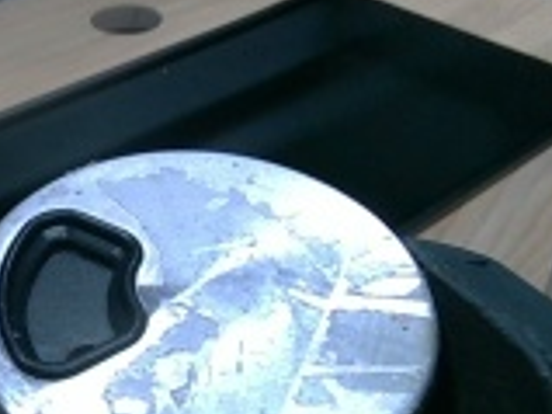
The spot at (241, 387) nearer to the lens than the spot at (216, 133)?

Yes.

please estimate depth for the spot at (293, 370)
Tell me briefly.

Depth: 7.8 centimeters.

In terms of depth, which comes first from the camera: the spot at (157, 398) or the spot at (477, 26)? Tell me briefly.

The spot at (157, 398) is the nearer one.

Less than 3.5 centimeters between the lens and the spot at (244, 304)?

No.

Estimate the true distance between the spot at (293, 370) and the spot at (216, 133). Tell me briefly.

That's roughly 29.7 centimeters.

